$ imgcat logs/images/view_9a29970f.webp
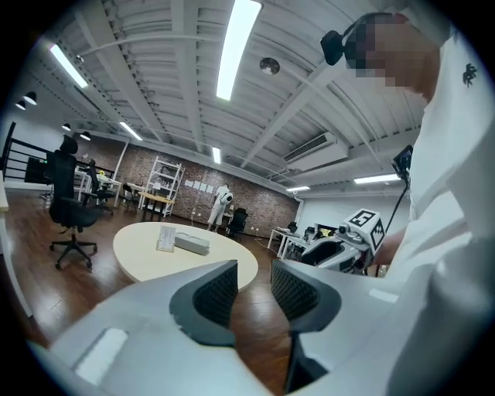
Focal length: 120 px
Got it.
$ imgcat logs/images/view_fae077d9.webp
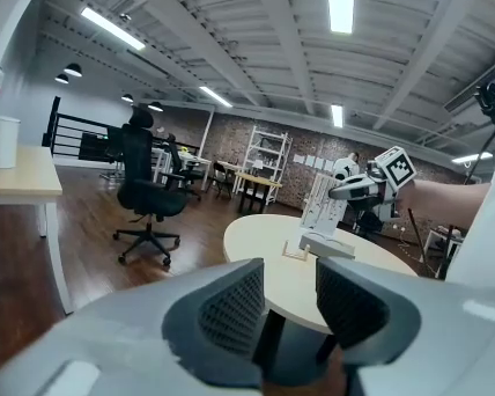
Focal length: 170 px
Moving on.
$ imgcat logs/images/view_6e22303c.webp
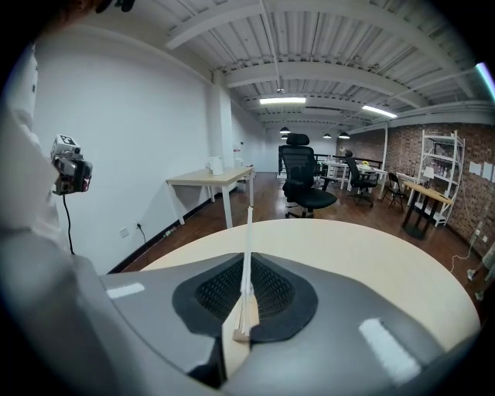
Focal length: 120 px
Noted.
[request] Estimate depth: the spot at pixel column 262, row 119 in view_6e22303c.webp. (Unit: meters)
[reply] 5.06 meters
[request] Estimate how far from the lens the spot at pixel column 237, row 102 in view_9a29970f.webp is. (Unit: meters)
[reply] 1.82 meters
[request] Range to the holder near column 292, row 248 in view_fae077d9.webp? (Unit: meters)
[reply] 0.76 meters
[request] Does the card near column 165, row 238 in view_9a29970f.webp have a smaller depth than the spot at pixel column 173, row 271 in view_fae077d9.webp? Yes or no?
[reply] Yes
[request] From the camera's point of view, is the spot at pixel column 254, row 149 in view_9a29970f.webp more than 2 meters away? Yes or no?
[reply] Yes
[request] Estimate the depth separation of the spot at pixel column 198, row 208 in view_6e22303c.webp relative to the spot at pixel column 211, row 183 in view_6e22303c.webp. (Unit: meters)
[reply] 0.93 meters
